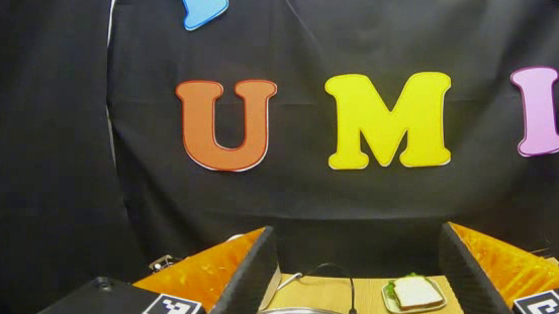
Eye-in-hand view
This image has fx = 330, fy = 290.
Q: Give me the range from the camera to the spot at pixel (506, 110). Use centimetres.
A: 71.9
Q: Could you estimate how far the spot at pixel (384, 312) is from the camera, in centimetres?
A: 66.8
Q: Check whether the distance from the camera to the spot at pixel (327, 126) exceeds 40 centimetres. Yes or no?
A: Yes.
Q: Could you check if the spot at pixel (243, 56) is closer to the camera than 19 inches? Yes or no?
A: No.
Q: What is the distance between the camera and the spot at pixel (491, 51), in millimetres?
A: 710
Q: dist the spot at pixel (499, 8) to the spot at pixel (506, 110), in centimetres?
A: 35.6
